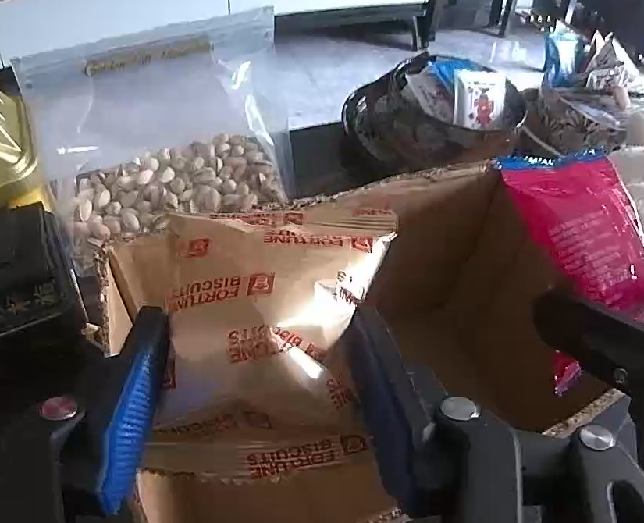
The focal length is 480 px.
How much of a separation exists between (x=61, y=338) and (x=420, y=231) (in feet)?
0.819

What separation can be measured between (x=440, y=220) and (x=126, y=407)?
22.8cm

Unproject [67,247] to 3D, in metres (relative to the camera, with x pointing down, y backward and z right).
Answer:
(-0.006, -0.334, -0.195)

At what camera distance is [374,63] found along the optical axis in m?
1.419

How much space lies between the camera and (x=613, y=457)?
0.067 m

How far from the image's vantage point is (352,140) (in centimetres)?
49.0

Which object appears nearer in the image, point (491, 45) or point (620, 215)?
point (620, 215)

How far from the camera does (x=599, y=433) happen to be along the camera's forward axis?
0.240 feet

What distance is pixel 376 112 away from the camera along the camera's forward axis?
1.597ft

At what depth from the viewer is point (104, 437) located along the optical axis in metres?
0.070

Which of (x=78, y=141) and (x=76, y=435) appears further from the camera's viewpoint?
(x=78, y=141)

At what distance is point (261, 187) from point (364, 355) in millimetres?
328

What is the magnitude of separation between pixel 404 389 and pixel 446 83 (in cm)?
41.5

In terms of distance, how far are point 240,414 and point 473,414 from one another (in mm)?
49

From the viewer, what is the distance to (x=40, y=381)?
0.304 m

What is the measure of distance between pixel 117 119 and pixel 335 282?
29.8 cm

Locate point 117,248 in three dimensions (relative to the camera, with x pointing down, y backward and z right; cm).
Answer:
(-0.4, -20.5, -9.3)

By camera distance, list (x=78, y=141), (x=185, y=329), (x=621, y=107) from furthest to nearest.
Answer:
(x=621, y=107) → (x=78, y=141) → (x=185, y=329)

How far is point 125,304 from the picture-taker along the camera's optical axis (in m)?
0.221

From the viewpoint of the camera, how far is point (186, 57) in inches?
12.71

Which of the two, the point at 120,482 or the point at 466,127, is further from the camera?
the point at 466,127

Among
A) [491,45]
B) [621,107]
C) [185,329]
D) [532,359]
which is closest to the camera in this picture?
[185,329]

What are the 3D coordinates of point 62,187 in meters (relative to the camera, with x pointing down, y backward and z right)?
(-0.058, -0.360, -0.219)
